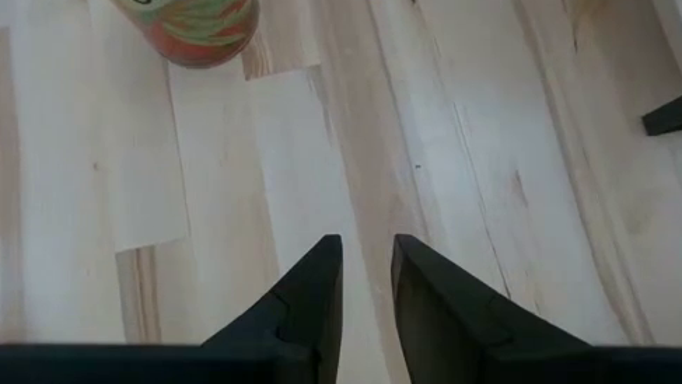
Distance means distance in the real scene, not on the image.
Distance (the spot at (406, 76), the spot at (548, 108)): 8 centimetres
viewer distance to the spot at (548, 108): 24 centimetres
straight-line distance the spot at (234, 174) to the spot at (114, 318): 10 centimetres
